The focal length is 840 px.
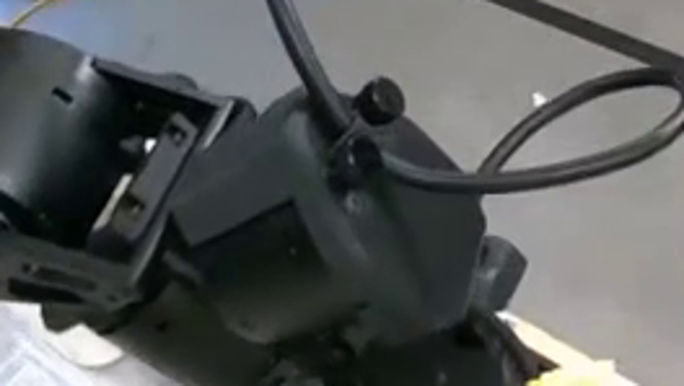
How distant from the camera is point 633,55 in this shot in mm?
1980

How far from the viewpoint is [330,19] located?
227.4 centimetres

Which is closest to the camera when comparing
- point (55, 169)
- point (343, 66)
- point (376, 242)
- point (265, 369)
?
point (376, 242)

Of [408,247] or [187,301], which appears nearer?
[408,247]

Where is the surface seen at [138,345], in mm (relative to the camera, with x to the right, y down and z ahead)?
(-65, 50, 284)

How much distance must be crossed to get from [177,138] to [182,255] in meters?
0.04

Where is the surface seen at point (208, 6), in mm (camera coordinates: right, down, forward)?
(-345, -497, 2405)

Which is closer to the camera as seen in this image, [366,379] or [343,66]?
[366,379]

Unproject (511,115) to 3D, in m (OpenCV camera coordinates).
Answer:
(0.390, -0.177, 1.905)

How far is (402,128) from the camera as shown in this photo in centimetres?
24.5

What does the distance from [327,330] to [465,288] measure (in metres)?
0.04

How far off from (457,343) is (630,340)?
1.29m

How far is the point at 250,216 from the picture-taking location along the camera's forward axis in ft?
0.78

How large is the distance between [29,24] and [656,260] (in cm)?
179.8

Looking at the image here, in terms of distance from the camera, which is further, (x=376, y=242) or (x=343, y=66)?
(x=343, y=66)

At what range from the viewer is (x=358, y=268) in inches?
8.95

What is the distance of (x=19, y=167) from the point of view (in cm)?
25.1

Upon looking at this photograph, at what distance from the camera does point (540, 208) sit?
1.71m

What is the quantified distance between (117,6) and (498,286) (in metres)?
2.30

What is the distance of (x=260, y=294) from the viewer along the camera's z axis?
0.25 meters

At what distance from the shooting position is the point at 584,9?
84.01 inches

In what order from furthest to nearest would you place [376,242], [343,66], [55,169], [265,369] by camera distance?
[343,66] > [265,369] > [55,169] > [376,242]

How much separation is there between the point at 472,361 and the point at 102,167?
132 mm
